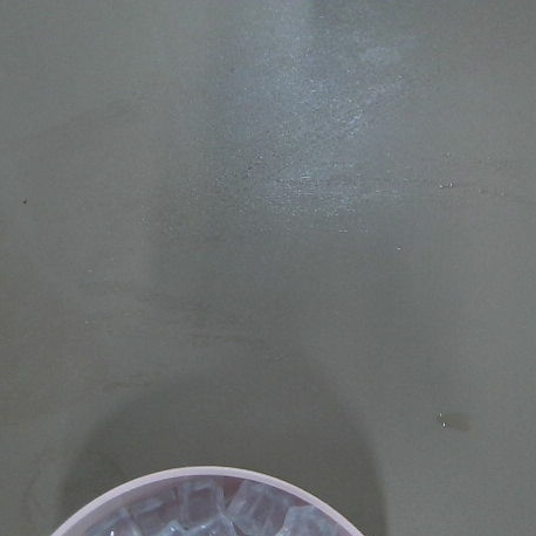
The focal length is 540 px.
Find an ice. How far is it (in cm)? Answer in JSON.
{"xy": [259, 506], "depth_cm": 28.1}
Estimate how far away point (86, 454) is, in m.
0.35
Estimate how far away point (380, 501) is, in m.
0.34
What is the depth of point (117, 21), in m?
0.40
